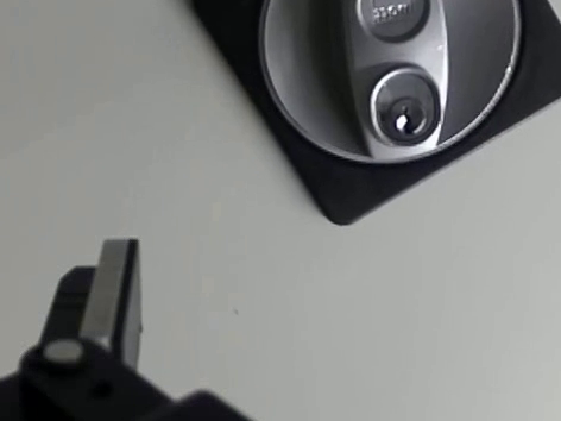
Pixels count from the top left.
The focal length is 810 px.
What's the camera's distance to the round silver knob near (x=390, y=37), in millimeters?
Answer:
~227 millimeters.
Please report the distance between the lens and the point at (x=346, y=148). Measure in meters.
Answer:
~0.243 meters.
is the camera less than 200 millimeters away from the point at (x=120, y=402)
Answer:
Yes.
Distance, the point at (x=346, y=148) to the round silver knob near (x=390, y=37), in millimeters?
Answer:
~35 millimeters.
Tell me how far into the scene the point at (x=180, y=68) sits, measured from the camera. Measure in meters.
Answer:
~0.239 meters.
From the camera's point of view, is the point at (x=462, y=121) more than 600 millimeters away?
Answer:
No.
